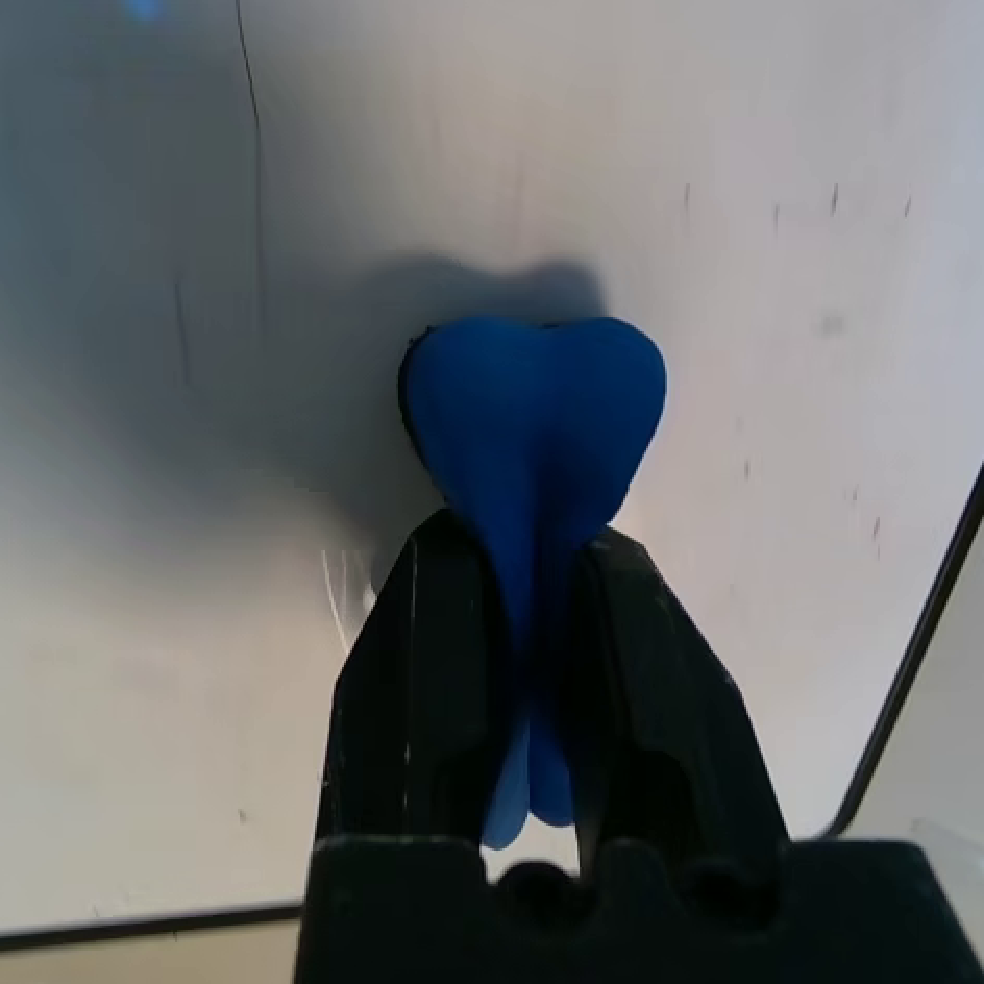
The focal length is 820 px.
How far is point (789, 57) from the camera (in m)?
0.121
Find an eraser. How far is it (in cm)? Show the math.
Location: (534, 413)
Edges: (533, 324), (533, 814)
Apparent span = 814 − 324 = 490 px
Real span ≈ 6.9 cm
Distance from the camera = focal length × real span / apparent span = 820 × 6.9 / 490 = 11.5 cm
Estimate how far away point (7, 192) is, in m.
0.103
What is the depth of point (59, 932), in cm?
15.4
